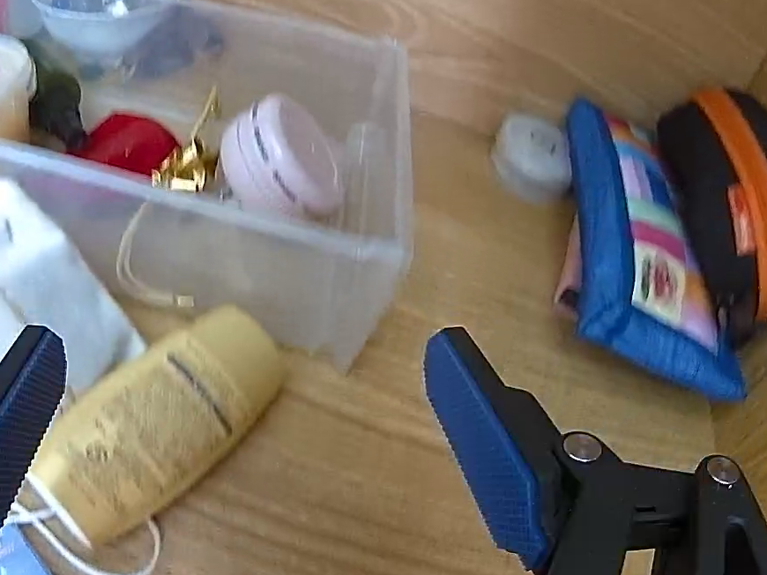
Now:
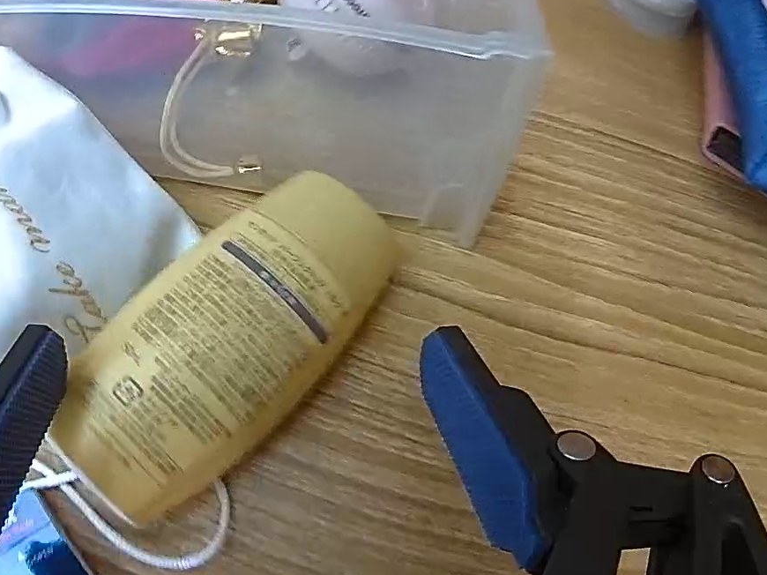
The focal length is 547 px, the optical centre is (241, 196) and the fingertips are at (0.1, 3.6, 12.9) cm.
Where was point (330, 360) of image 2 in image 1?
[232, 447]
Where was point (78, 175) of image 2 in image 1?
[65, 296]
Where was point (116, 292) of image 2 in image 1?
[88, 382]
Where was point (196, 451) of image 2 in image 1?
[139, 500]
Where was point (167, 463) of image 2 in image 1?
[120, 506]
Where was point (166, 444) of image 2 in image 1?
[120, 493]
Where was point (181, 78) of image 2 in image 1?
[136, 219]
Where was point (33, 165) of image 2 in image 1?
[33, 284]
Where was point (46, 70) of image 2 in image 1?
[39, 202]
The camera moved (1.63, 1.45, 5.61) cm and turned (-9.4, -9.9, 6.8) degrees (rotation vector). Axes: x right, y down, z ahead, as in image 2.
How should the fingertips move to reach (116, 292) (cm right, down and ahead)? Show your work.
In image 1: (88, 382)
Lens distortion: too large to triangulate
Depth by eye ≈ 13.7 cm
Right of the camera = (x − centre x) × depth ÷ focal length = (116 − 241) × 13.7 ÷ 547 = -3.1 cm
Down from the camera = (y − centre y) × depth ÷ focal length = (292 − 196) × 13.7 ÷ 547 = 2.4 cm
From the fingertips = (right, down, depth) − fingertips = (-3.1, 2.4, 13.7) − (0.1, 3.6, 12.9) = (-3.2, -1.2, 0.8) cm
Between the fingers? maybe
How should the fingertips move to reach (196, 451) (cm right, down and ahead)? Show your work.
In image 1: (139, 500)
Lens distortion: too large to triangulate
Depth by eye ≈ 11.3 cm
Right of the camera ≈ -1.0 cm
Down from the camera ≈ 5.7 cm
From the fingertips = (right, down, depth) − fingertips = (-1.0, 5.7, 11.3) − (0.1, 3.6, 12.9) = (-1.1, 2.1, -1.6) cm
Between the fingers? maybe
